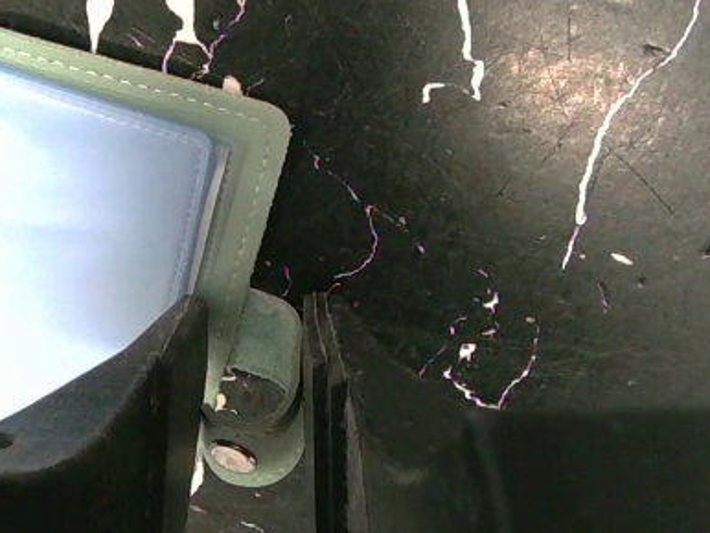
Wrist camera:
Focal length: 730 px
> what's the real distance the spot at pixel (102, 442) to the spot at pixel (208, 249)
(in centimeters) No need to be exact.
Approximately 7 cm.
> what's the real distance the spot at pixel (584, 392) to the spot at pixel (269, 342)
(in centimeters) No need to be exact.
Approximately 7 cm.
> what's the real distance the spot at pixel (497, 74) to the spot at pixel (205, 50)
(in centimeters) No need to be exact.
Approximately 5 cm.
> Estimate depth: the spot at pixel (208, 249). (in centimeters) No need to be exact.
Approximately 14 cm.
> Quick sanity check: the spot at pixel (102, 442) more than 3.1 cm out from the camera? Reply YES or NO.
YES.
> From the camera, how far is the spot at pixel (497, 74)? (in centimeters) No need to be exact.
Approximately 12 cm.
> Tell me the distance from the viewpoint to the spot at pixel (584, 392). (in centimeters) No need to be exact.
Approximately 16 cm.
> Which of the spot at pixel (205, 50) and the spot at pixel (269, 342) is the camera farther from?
The spot at pixel (269, 342).
